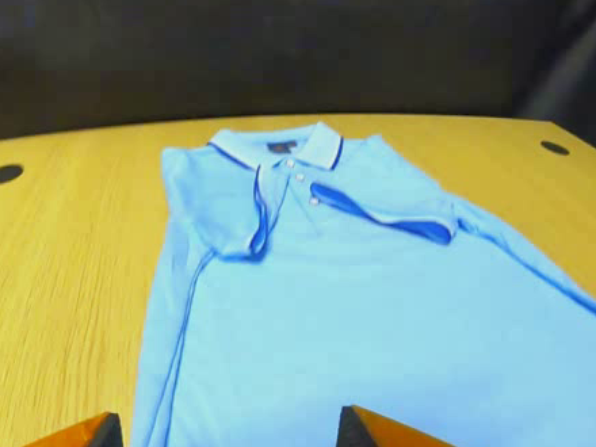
Operator: The spot at (400, 275) and the spot at (61, 142): which is further from the camera?
Robot: The spot at (61, 142).
Operator: Next: the spot at (409, 18) or the spot at (140, 202), which is closer to the camera?
Robot: The spot at (140, 202).
Operator: Which is nearer to us in this shot, the spot at (118, 142) or the spot at (350, 95)?
Robot: The spot at (118, 142).
Operator: I need to know: is the spot at (171, 302) over 590 mm from the camera? True or false?
Robot: False.
Operator: Tell me the distance between the spot at (118, 142) and the spot at (140, 202). Measure in mm.
Robot: 178 mm.
